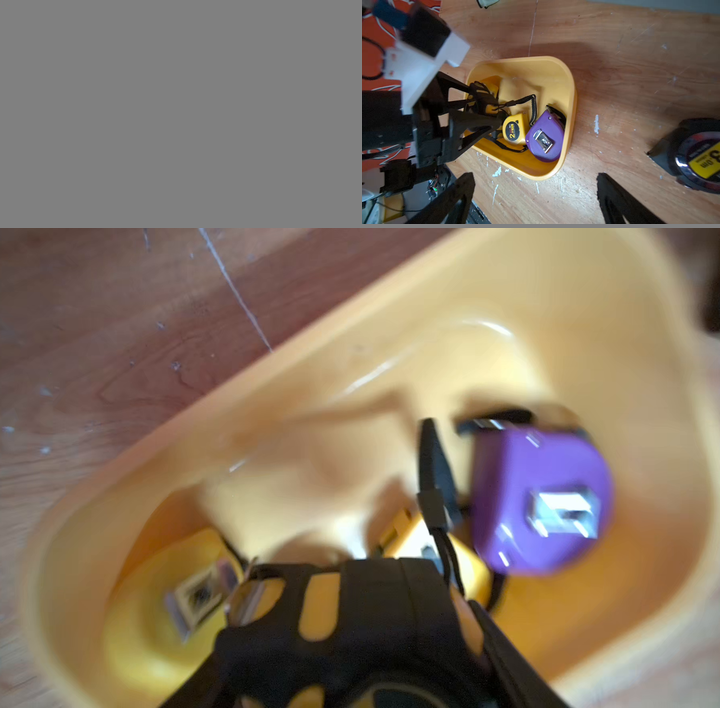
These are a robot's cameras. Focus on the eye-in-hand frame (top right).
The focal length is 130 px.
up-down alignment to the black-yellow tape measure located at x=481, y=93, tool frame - Up: 1.8 centimetres.
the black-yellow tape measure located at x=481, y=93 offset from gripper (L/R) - Left: 9.3 centimetres.
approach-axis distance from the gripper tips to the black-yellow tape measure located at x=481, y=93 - 13.0 centimetres.
